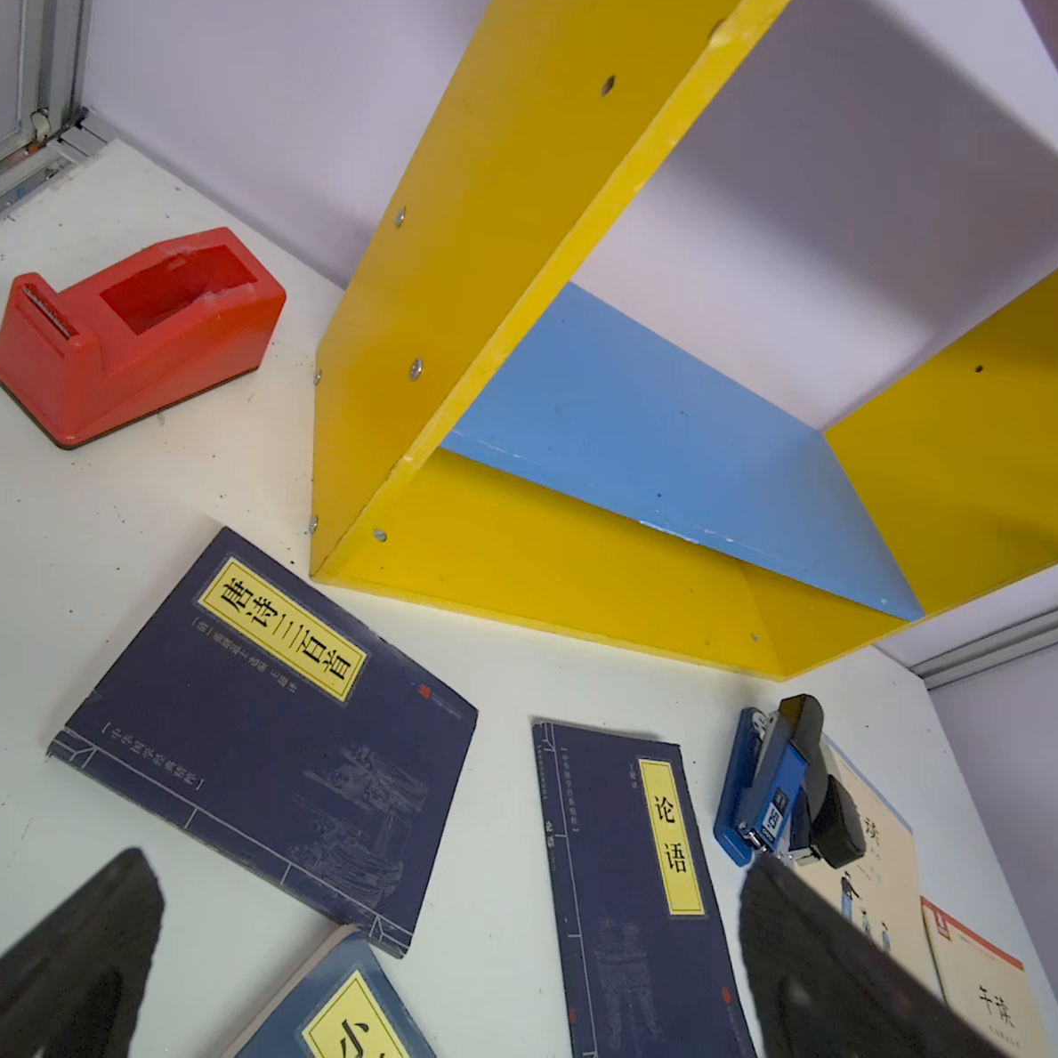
Input: What is the longest measurement of the dark navy book at (x=262, y=722), in cm?
Output: 19.0
Input: From this vantage point, how far off is the dark navy book at (x=262, y=722), in cm?
Output: 31.3
